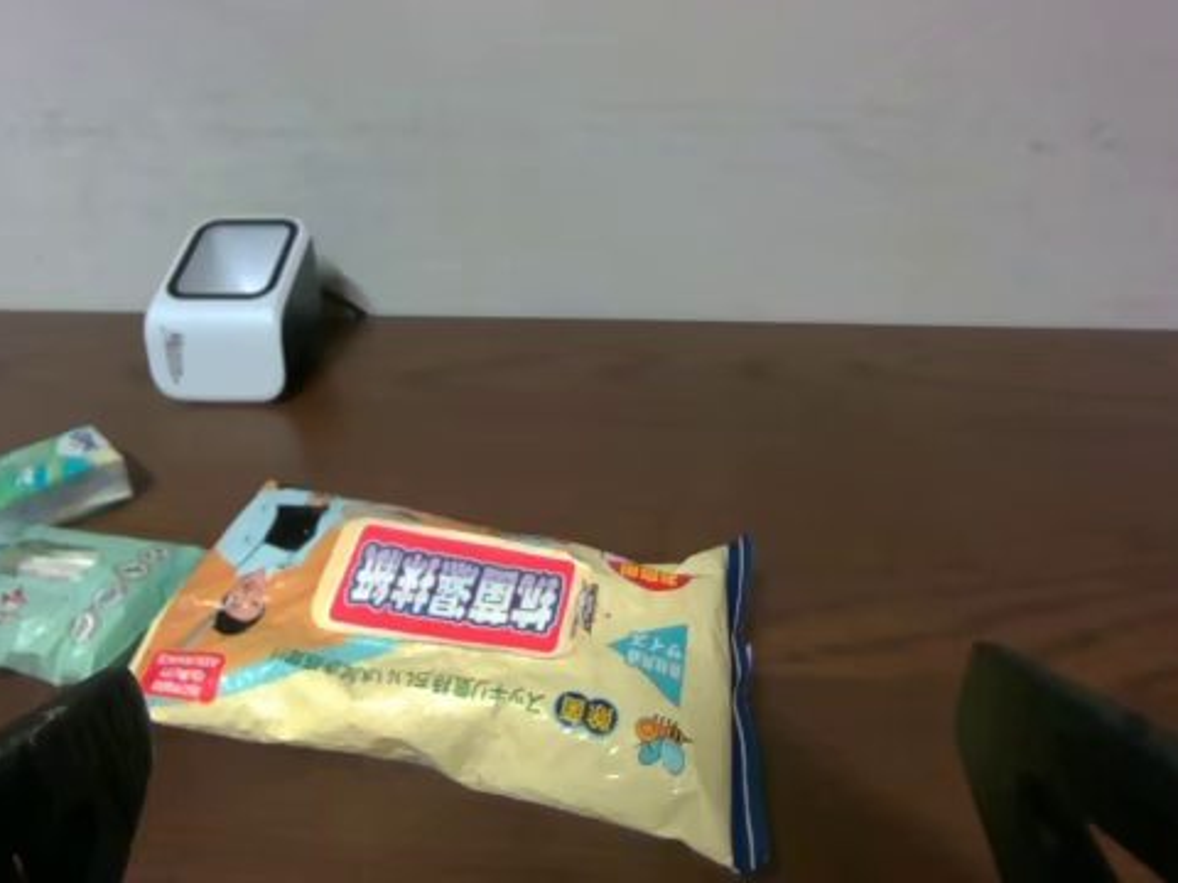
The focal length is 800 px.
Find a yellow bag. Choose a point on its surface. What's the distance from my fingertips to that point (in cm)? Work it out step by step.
Where the fingertips would meet: pixel (531, 730), depth ≈ 9.5 cm
Yellow bag: pixel (396, 634), depth ≈ 27.1 cm
Forward = object depth - fingertip depth = 27.1 - 9.5 = 17.6 cm
Right of the fingertips ≈ -4.6 cm
Down from the fingertips ≈ 3.2 cm
Straight-line distance = √(forward² + right² + down²) = √(17.6² + (-4.6)² + 3.2²) = 18.5 cm
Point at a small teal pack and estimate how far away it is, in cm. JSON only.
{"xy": [45, 599], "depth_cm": 30.7}
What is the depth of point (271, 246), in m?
0.53
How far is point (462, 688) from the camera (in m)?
0.25
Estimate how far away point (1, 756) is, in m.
0.07
